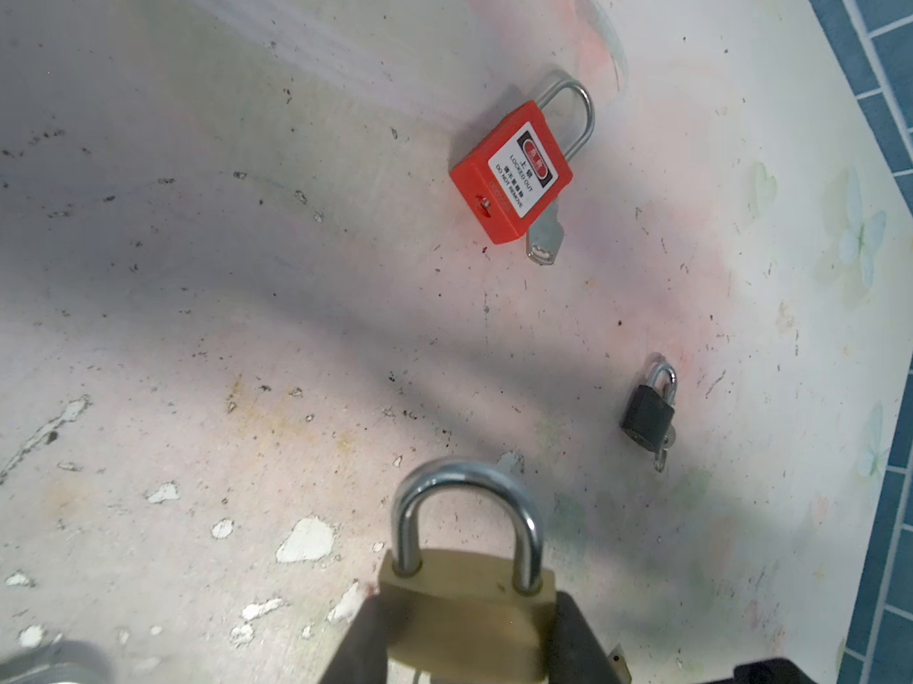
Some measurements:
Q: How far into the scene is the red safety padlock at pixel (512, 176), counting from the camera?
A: 7.6 inches
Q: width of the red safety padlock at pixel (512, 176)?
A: 1.6 inches
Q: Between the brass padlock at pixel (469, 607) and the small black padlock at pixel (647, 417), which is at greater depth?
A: The small black padlock
